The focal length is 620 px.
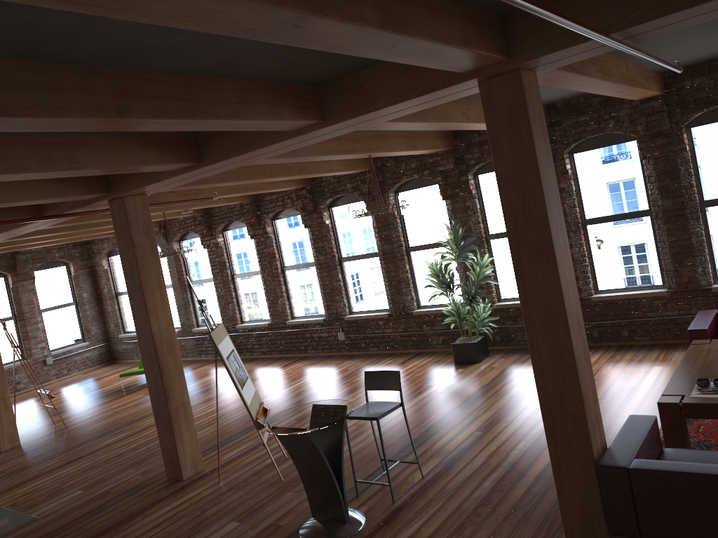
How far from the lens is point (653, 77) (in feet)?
23.4

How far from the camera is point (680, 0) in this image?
3.18 m

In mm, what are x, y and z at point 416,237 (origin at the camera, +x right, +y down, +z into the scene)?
(959, -41, 10299)

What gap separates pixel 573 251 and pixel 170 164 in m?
5.72

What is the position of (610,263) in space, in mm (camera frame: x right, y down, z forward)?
(3442, 311, 8505)

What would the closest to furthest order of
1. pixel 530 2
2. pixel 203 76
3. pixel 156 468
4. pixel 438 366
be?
1. pixel 530 2
2. pixel 203 76
3. pixel 156 468
4. pixel 438 366

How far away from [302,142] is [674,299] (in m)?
5.51

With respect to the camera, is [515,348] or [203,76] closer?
[203,76]

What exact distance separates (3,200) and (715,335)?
7.16 m

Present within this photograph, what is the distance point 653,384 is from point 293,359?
6817 millimetres

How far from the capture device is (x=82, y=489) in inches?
274

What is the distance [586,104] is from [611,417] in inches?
164

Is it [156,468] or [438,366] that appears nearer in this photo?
[156,468]

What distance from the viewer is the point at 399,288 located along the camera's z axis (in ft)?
34.1

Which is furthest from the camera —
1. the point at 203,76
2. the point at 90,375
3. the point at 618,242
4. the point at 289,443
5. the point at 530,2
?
the point at 90,375

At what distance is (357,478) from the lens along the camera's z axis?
5.76 metres

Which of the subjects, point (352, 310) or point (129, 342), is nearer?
point (352, 310)

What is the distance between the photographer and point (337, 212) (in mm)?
11193

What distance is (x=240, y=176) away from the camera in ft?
25.7

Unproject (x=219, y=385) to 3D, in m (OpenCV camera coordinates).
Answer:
(-2.42, 2.53, 10.81)

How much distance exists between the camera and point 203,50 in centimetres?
326

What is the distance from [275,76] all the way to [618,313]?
626 centimetres

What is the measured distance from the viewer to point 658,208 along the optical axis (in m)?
7.92
